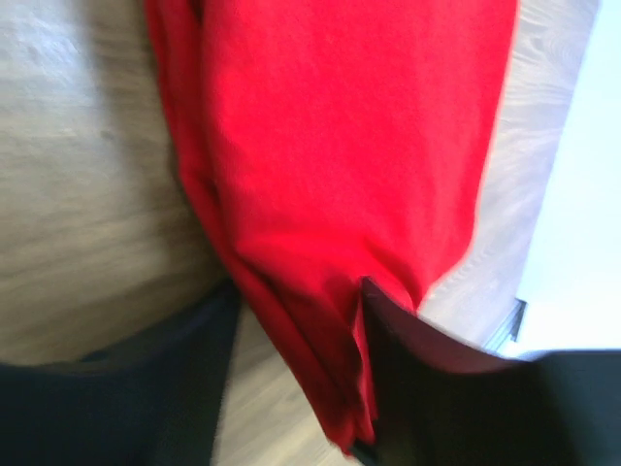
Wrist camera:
Prompt: Which is nearer in depth, the red t-shirt at pixel (340, 155) or the spot at pixel (599, 245)? Answer in JSON.
Response: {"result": "red t-shirt at pixel (340, 155)"}

Prompt: Any idea how far the spot at pixel (599, 245) is from the spot at pixel (312, 234) in cm? No need to be exact. Answer in JSON.
Response: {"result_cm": 66}

Prompt: Depth to the spot at pixel (312, 234), please. (in cm) No need to be exact. Answer in JSON.
Response: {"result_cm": 14}

